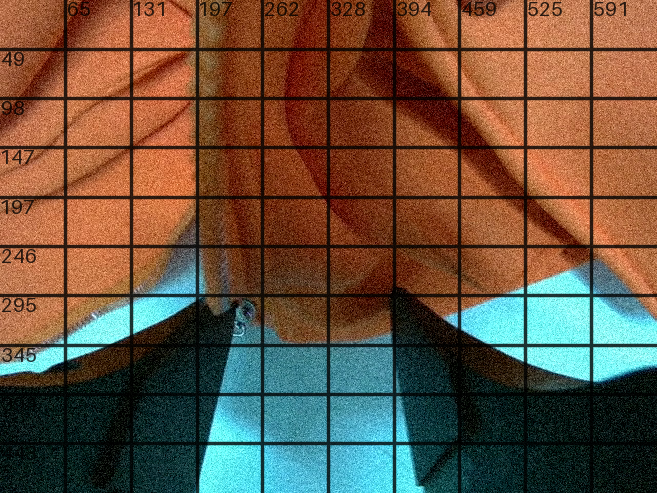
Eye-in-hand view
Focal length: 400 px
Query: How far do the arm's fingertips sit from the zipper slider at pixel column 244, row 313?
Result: Roughly 3.3 cm.
